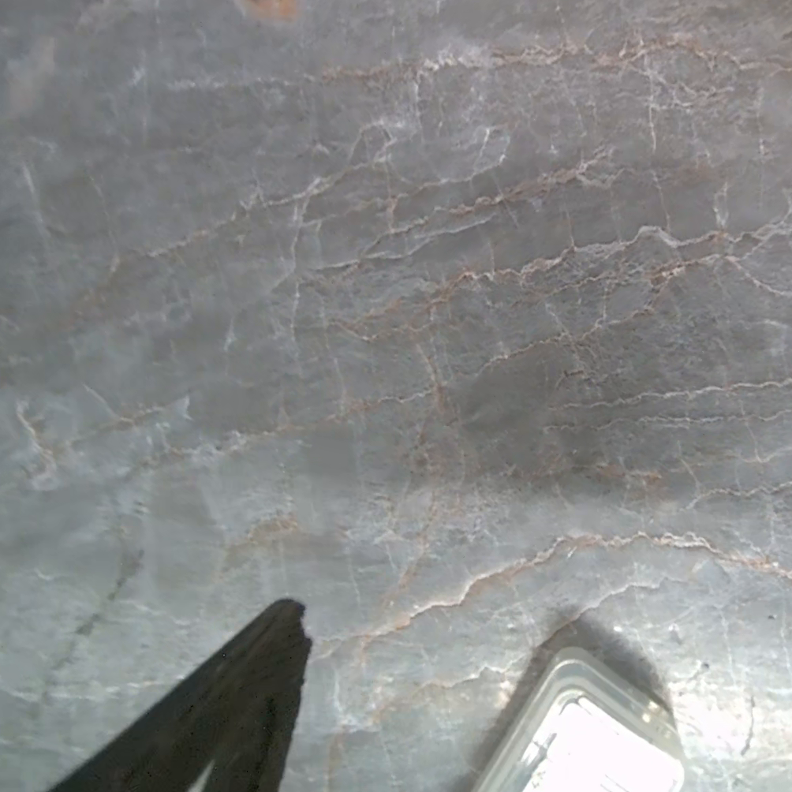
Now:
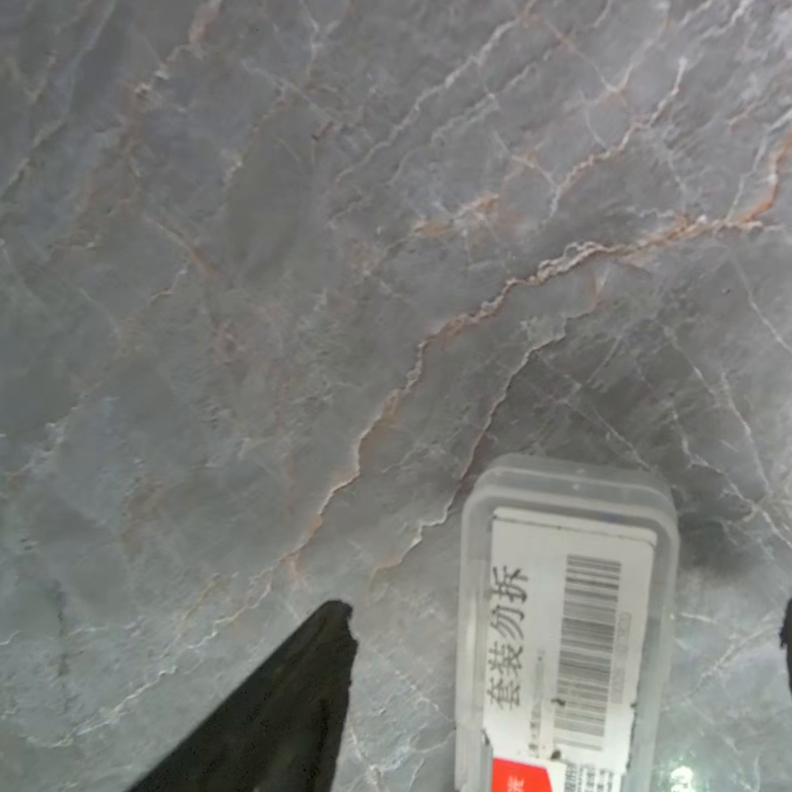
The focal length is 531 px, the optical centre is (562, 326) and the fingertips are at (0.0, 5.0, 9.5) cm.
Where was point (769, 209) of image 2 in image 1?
out of view
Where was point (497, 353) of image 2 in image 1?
[607, 574]
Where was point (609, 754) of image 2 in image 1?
out of view
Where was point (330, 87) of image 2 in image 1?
[592, 352]
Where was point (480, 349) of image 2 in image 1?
[597, 565]
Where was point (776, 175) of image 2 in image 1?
out of view
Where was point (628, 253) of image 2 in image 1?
[722, 559]
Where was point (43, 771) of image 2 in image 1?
out of view
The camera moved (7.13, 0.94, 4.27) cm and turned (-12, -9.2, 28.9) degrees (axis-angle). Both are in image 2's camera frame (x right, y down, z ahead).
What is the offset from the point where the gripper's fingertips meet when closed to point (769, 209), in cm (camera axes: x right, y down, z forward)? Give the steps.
In image 1: out of view, so can't triangulate
Estimated depth ≈ 9.7 cm
Right of the camera = (x − centre x) × depth ÷ focal length = (769 − 562) × 9.7 ÷ 531 = 3.8 cm
Down from the camera = (y − centre y) × depth ÷ focal length = (209 − 326) × 9.7 ÷ 531 = -2.1 cm
Offset = (right, down, depth) − fingertips = (3.8, -2.1, 9.7) − (0.0, 5.0, 9.5) = (3.8, -7.1, 0.2) cm
Would the fingertips close on that exact spot? no
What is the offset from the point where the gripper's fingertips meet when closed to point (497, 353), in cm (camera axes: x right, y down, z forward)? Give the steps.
In image 1: (607, 574)
Lens distortion: small
Corrected for the turn = (607, 574) rotated by (12, 9.2, -28.9) degrees = (772, 390)
Shift in x = 772 − 497 = 275 px
Pixels from centre = 772 − 562 = 210 px
Depth = (focal length × move right − pixels from centre × move ahead) ÷ shift = (531 × 7.13 − 210 × 4.27) ÷ 275 = (3786.03 − 896.7) ÷ 275 = 2889.33 ÷ 275 = 10.5 cm
Right of the camera = (x − centre x) × depth ÷ focal length = (497 − 562) × 10.5 ÷ 531 = -1.3 cm
Down from the camera = (y − centre y) × depth ÷ focal length = (353 − 326) × 10.5 ÷ 531 = 0.5 cm
Offset = (right, down, depth) − fingertips = (-1.3, 0.5, 10.5) − (0.0, 5.0, 9.5) = (-1.3, -4.5, 1.0) cm
Would the fingertips close on that exact spot? no
